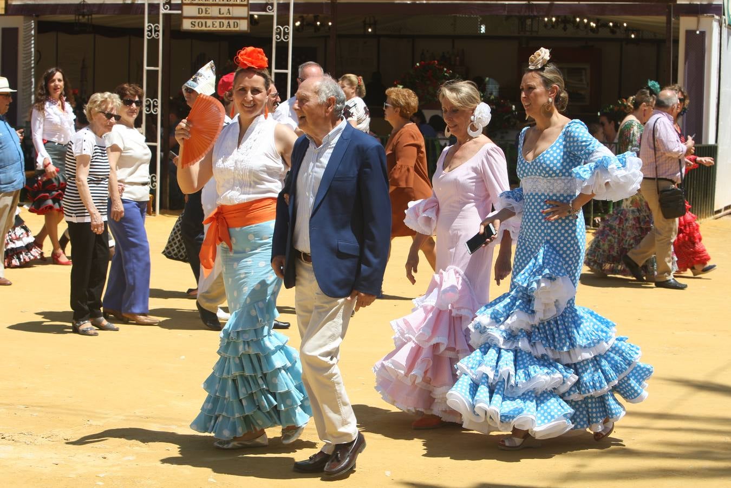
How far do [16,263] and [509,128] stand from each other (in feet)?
29.9

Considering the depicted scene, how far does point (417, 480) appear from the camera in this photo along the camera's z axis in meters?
4.70

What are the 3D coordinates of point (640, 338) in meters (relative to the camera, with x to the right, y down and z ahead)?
(2.22, 0.76, 8.06)

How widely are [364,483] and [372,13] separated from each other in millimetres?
12186

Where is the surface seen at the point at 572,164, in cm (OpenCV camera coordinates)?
(109, -42, 527)

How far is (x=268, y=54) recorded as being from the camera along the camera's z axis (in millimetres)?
22547

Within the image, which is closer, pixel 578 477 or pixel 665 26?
pixel 578 477

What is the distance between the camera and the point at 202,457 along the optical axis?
504 cm

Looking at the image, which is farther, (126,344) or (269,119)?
(126,344)

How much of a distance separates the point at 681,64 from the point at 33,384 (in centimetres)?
1198

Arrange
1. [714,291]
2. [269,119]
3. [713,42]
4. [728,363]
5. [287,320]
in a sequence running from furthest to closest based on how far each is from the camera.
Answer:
[713,42], [714,291], [287,320], [728,363], [269,119]

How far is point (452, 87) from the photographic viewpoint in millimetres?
5848

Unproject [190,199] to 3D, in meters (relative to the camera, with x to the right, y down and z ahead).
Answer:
(-1.58, -0.40, 9.02)

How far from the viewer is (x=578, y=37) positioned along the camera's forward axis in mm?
22344

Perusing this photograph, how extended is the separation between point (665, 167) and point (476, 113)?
5190 mm

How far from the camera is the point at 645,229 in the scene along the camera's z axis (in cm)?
1101

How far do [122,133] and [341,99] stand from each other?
3.85m

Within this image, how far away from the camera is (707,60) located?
1532 cm

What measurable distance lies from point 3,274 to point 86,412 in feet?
16.9

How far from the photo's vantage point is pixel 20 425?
545 cm

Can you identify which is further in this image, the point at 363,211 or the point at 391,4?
the point at 391,4

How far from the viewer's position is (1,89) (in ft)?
32.2

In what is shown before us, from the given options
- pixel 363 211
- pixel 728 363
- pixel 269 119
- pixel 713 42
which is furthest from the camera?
pixel 713 42
